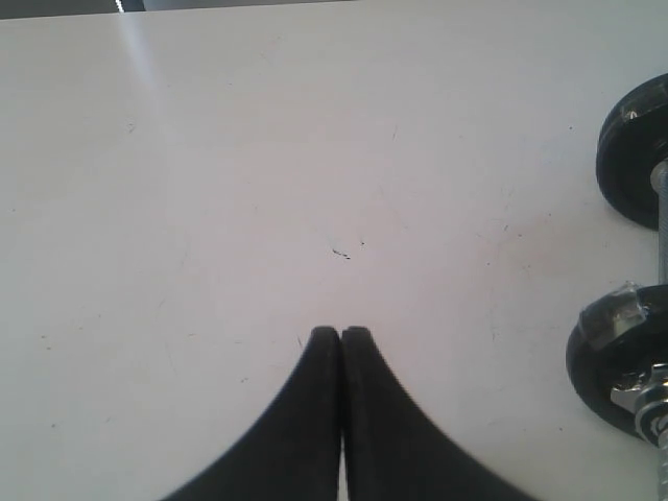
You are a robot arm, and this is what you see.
Looking through the camera, the surface at (197, 16) is about 26.8 in away.
Looking through the camera, the surface at (121, 62) is about 22.9 in away.
Looking through the camera, the surface at (44, 141) is about 17.9 in away.
Looking through the camera, the surface at (70, 41) is about 25.3 in away.
Looking through the camera, the surface at (229, 111) is about 18.8 in away.
Looking through the camera, the surface at (653, 408) is about 7.6 in away.
Measured from the camera, the surface at (552, 103) is 17.6 in away.
